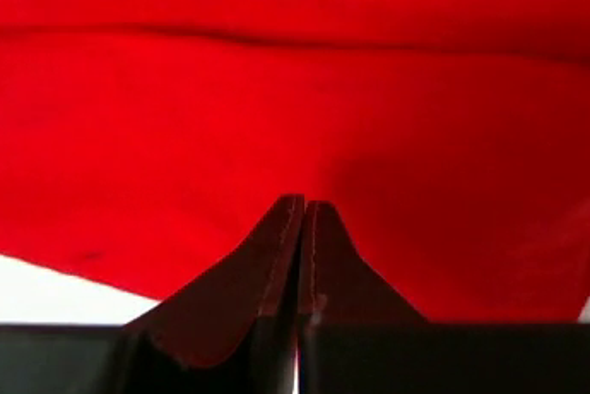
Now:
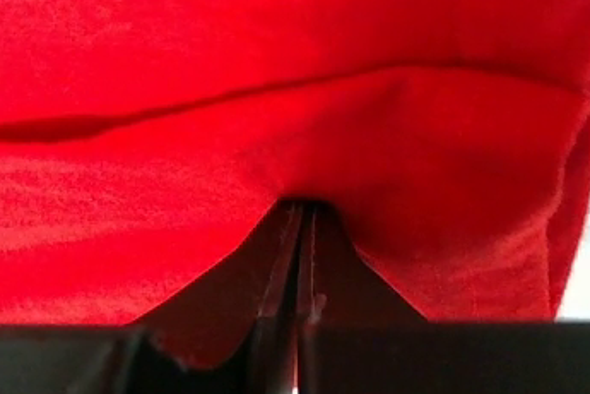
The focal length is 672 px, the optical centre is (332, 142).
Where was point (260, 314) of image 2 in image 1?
on the gripper
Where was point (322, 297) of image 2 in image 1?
on the gripper
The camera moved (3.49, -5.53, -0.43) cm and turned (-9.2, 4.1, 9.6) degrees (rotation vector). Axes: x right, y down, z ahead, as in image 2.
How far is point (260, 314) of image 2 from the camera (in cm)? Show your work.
Same point in image 1: it moves with the camera, so can't triangulate
Depth by eye ≈ 8.4 cm
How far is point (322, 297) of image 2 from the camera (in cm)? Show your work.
Same point in image 1: it moves with the camera, so can't triangulate
Depth by eye ≈ 8.9 cm
